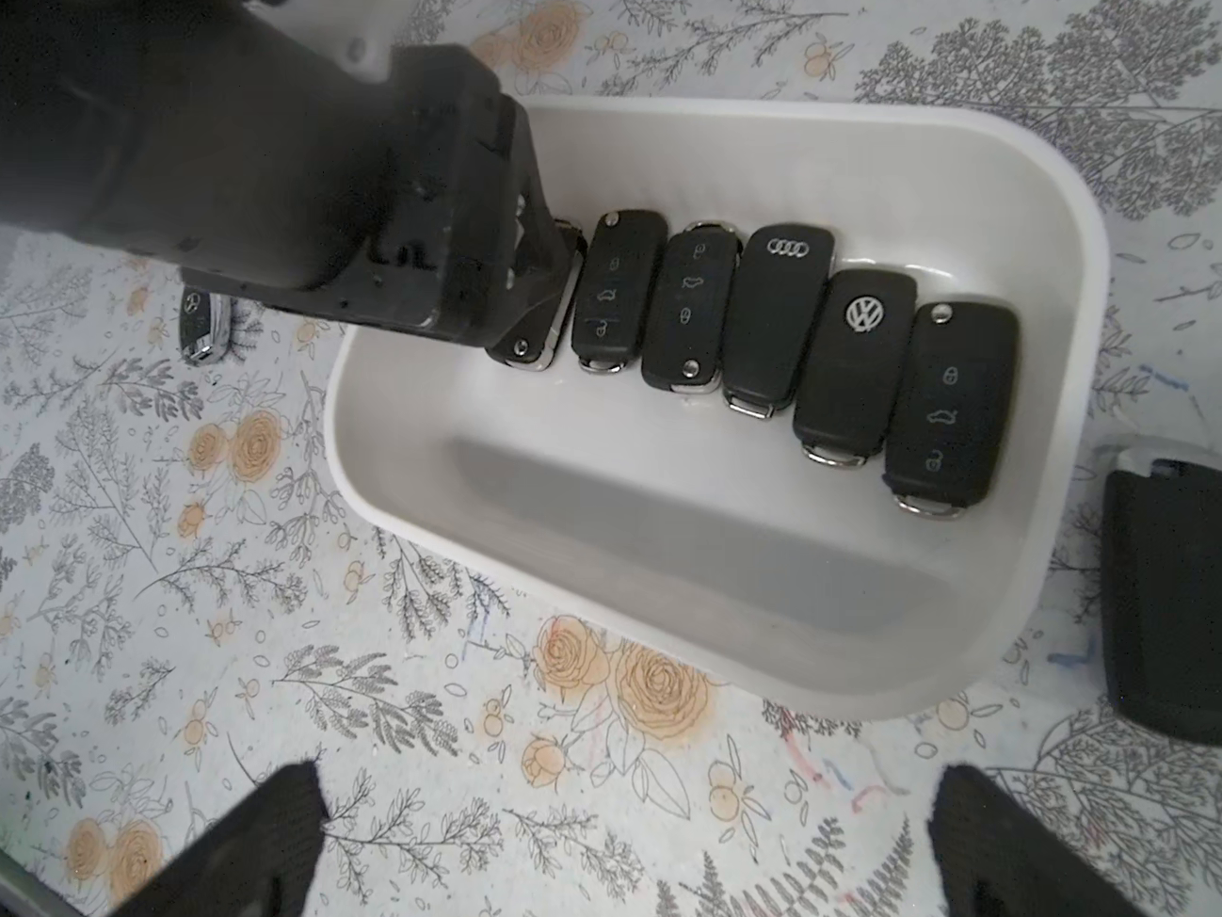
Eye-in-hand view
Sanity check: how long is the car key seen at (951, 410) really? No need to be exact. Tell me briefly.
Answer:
The real-world length of the car key seen at (951, 410) comes to approximately 0.07m.
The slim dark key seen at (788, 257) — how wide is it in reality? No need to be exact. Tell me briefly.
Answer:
To fit around the slim dark key seen at (788, 257), the fingers should spread 0.03m.
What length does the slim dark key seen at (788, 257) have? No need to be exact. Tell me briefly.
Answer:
At full length, the slim dark key seen at (788, 257) measures close to 0.07m.
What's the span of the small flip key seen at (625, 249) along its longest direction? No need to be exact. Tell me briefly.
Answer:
Physically, the small flip key seen at (625, 249) is about 0.07m in length.
